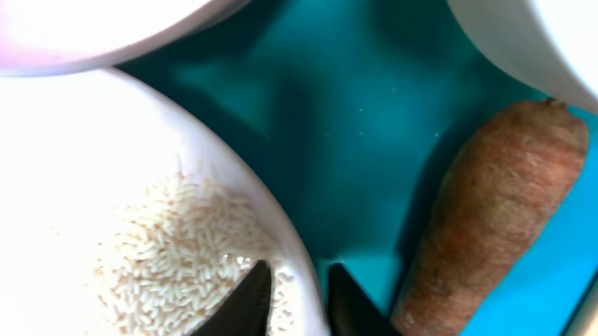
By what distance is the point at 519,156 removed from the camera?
72 millimetres

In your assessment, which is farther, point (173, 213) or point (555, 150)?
point (173, 213)

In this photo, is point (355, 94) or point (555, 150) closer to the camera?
point (555, 150)

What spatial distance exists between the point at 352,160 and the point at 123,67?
0.07 m

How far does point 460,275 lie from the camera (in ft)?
0.27

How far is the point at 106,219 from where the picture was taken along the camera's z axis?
3.77 inches

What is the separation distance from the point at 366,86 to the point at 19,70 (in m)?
0.09

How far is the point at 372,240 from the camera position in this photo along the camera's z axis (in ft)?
0.34

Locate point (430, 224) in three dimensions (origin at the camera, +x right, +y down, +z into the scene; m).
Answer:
(0.039, 0.017, 0.091)

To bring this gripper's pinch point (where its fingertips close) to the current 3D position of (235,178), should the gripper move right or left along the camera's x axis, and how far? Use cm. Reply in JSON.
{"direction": "left", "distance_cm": 1.9}

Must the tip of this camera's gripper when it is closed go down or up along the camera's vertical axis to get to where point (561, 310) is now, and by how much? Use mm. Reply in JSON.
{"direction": "down", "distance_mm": 18}

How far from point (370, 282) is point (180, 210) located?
0.228ft

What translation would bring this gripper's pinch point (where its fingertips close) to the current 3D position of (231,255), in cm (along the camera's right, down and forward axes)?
(-2.1, -0.6, 0.2)

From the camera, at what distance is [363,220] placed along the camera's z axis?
102 mm

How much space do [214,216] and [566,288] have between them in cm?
12.6

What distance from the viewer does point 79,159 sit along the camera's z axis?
9.1cm

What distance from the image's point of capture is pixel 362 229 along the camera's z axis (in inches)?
4.04

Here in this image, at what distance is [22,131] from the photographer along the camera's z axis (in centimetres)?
8.9

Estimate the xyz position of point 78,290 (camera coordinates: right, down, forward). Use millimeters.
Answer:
(-74, 40, 100)

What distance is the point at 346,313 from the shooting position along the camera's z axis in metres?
0.06

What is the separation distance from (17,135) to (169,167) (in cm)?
4.6

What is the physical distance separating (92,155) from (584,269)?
167 mm

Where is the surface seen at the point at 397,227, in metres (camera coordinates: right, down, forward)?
(0.033, 0.020, 0.102)

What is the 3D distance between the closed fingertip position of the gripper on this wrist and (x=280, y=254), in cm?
0.9
